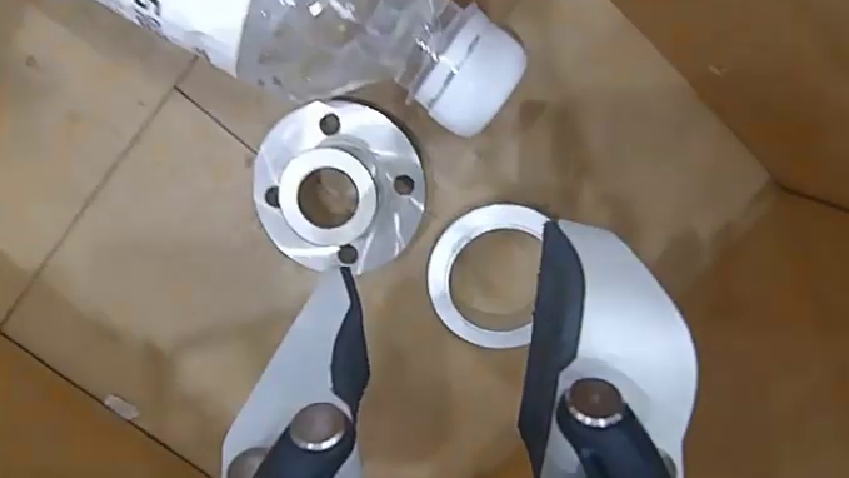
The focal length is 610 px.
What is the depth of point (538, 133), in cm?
20.2
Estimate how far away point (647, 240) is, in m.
0.22
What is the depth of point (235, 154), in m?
0.20
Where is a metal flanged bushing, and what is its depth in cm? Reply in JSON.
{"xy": [349, 148], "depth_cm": 19.1}
